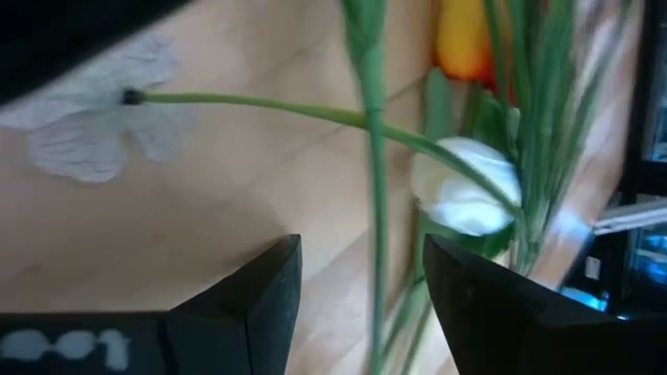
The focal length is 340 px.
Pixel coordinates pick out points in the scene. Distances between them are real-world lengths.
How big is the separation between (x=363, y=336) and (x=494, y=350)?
0.290 feet

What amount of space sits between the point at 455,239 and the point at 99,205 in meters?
0.13

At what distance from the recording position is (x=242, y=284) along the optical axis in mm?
70

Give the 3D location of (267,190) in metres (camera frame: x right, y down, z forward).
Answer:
(-0.021, 0.000, 0.103)

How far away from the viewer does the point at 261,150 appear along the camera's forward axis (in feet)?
0.32

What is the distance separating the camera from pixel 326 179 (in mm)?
117

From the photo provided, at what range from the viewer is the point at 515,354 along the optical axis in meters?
0.06

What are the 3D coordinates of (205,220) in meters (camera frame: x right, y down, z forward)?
(-0.035, 0.008, 0.092)

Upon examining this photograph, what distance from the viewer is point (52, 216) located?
0.07m

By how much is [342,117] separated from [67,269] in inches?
3.39

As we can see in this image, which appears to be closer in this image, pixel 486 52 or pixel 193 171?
pixel 193 171

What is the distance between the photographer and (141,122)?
3.06 inches

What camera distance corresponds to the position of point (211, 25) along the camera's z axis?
0.08 metres

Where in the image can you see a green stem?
[379, 240]

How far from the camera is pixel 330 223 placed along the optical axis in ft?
0.40

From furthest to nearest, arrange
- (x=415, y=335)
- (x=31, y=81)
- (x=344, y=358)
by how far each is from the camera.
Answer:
(x=415, y=335), (x=344, y=358), (x=31, y=81)

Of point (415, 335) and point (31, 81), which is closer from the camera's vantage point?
point (31, 81)

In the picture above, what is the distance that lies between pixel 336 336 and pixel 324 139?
0.08 meters
